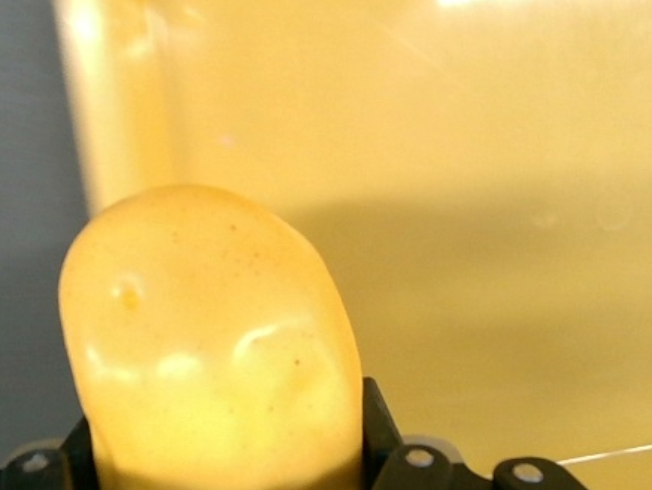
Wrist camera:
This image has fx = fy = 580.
<question>I need the depth offset of the surface at (646, 120) relative to the surface at (246, 24), please.</question>
<answer>Roughly 3.4 centimeters farther from the camera.</answer>
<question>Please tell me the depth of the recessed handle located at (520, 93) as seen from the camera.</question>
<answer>I can't see the recessed handle here.</answer>
<question>From the camera's point of view, which is nearer: the surface at (433, 259) or the glossy yellow-orange potato located at (209, 354)?</question>
<answer>Closer: the glossy yellow-orange potato located at (209, 354)</answer>
<question>The surface at (61, 344) — depth?</question>
<answer>Close to 21.8 centimeters.</answer>
